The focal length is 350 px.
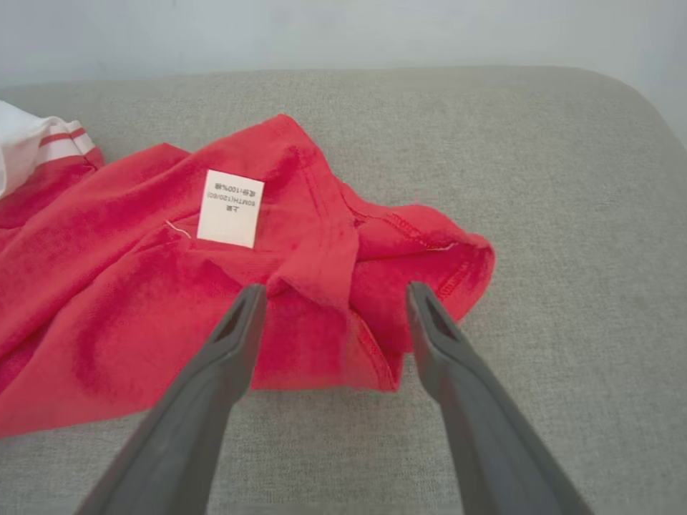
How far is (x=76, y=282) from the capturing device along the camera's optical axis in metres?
0.157

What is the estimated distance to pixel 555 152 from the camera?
266 millimetres

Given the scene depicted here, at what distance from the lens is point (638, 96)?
33.7cm

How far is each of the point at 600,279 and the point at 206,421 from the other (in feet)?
0.756

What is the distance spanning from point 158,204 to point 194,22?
0.348 metres

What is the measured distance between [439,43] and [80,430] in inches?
20.01

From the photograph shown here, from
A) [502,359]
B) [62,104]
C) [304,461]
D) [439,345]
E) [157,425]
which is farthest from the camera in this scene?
[62,104]

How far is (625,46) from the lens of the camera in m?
0.438

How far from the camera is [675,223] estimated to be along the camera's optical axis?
0.238 m

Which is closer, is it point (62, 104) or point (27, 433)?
point (27, 433)

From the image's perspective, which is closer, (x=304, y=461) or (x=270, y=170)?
(x=304, y=461)

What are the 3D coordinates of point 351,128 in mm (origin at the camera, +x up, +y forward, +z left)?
(95, 269, -6)

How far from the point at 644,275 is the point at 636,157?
4.60 inches

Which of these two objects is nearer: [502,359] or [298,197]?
[502,359]

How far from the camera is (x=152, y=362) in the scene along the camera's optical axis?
0.154 meters

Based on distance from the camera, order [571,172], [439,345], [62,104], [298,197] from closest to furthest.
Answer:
[439,345] < [298,197] < [571,172] < [62,104]

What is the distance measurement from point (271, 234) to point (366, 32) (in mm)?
361

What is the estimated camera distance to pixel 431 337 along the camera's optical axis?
87 millimetres

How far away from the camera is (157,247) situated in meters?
0.163

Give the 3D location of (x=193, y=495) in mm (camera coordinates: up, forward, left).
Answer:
(-44, 60, 27)

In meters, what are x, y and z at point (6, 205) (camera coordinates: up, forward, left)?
(0.030, 0.202, 0.196)

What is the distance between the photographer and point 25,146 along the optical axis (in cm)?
19.3

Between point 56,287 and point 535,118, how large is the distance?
0.338 meters
